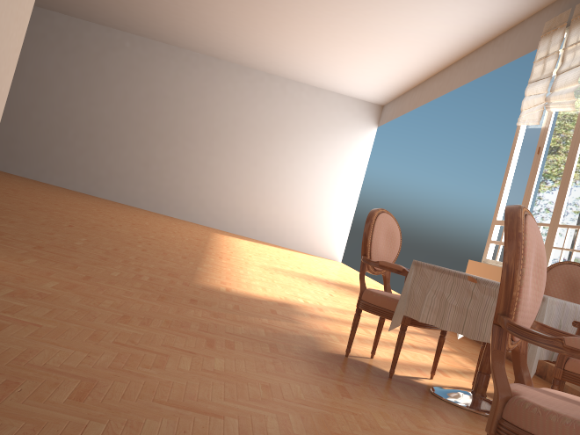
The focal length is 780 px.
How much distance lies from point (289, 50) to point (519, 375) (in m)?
14.0

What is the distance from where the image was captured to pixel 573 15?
803 cm

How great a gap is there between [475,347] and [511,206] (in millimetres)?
5491

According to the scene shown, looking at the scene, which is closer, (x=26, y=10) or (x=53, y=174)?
(x=26, y=10)

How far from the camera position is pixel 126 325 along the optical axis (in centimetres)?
385

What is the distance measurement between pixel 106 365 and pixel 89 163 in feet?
53.4

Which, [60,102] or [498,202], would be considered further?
[60,102]

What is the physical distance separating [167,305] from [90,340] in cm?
154

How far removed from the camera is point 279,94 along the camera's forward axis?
1895 cm

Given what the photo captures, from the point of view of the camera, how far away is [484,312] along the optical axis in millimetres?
3934

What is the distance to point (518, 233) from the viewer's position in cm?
209

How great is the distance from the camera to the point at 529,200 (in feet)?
26.3

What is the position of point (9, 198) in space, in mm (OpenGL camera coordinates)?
(-3714, 258, -10327)

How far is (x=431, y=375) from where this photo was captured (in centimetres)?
477

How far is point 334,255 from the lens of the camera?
19150mm

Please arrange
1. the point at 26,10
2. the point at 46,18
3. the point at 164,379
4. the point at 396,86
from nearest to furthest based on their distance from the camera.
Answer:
1. the point at 164,379
2. the point at 26,10
3. the point at 396,86
4. the point at 46,18

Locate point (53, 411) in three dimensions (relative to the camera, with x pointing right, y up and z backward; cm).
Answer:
(-68, -56, -227)

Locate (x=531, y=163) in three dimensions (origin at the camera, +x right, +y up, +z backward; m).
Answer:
(2.56, 0.58, -8.25)

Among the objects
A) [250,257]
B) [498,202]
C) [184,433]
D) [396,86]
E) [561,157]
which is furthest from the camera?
[396,86]

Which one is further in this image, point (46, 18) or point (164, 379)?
point (46, 18)

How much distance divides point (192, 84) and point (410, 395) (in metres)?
15.6

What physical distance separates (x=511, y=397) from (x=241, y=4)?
1189 cm

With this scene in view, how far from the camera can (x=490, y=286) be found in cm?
394
